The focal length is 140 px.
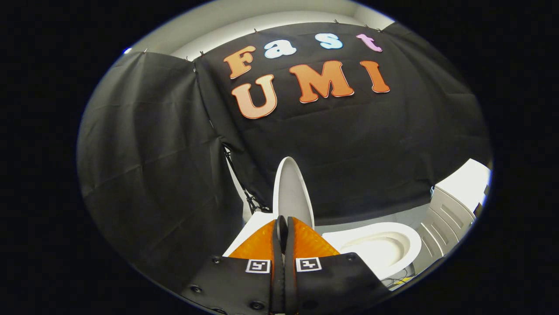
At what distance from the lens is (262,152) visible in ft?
3.834

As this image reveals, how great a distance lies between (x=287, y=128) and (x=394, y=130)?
2.747 feet

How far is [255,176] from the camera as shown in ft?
4.344

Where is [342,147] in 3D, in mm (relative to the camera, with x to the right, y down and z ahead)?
(424, -130, 978)

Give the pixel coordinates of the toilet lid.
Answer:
(291,187)

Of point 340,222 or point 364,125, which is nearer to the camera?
point 364,125

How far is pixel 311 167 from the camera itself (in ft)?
3.588

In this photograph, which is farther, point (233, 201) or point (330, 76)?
point (233, 201)

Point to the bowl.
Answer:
(384, 249)

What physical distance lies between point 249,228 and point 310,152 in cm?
76.4

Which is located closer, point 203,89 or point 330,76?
point 330,76

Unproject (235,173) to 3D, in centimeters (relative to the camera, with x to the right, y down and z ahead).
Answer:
(-45.2, 10.4, 128.5)

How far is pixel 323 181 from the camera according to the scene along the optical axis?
1111 millimetres

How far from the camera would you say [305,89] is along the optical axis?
887 mm

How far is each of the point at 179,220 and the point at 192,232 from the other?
0.417 feet

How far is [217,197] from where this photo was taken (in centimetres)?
98.2

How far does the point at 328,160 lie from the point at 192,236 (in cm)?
111.5

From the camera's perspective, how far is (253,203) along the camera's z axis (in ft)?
4.428

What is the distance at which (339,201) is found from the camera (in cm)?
114.8
